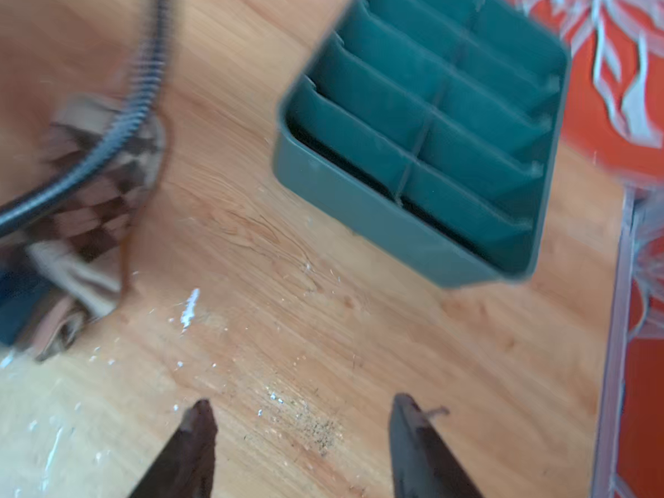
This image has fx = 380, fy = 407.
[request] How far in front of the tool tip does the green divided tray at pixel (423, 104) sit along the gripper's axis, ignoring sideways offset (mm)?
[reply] approx. 293 mm
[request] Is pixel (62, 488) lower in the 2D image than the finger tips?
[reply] yes
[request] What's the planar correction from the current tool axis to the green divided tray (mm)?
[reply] right: 114 mm, up: 6 mm
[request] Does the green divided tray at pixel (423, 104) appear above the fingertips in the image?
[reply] yes
